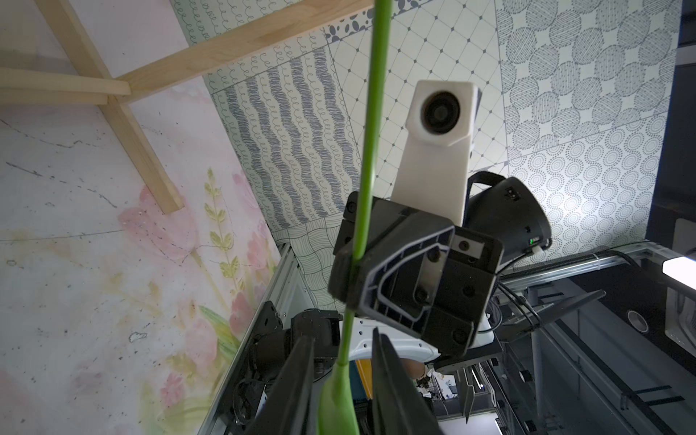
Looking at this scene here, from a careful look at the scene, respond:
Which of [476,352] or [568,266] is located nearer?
[476,352]

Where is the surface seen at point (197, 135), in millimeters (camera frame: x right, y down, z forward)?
(-254, -125, 427)

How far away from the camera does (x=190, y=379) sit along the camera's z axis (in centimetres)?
29.6

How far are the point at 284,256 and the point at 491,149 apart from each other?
1.881 feet

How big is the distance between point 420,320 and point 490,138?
57.8 centimetres

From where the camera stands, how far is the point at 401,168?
0.17 meters

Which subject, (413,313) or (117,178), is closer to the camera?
(413,313)

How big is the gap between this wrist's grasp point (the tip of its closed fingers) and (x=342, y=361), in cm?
1.6

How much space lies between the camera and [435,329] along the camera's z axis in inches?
5.51

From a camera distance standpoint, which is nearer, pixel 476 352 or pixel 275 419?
pixel 275 419

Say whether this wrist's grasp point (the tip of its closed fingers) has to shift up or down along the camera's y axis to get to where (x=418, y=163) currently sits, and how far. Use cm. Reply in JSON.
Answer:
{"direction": "up", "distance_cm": 8.0}

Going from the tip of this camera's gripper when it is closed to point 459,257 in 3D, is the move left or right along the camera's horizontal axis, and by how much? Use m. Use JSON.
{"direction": "right", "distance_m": 0.073}

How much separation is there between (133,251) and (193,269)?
0.09 m

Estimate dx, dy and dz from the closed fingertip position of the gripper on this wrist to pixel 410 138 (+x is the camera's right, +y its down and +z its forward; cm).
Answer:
(4.2, -9.4, 5.9)

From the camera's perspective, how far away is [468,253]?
0.15m

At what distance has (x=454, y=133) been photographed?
0.455ft

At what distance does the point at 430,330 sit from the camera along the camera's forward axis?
5.55 inches

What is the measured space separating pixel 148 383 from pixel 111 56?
360 millimetres

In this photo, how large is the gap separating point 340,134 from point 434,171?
1.527ft

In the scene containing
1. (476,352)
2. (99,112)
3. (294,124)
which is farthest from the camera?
(294,124)

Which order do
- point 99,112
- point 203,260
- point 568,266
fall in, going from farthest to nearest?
1. point 568,266
2. point 203,260
3. point 99,112

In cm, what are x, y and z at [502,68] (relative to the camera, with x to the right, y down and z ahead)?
(34.4, -28.8, 52.4)

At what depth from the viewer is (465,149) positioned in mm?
143

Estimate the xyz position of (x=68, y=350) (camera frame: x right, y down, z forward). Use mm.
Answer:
(-223, 105, 197)

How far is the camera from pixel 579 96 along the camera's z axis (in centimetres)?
53.4

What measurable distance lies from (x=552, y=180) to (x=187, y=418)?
0.82 metres

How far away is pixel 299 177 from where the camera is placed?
0.64 metres
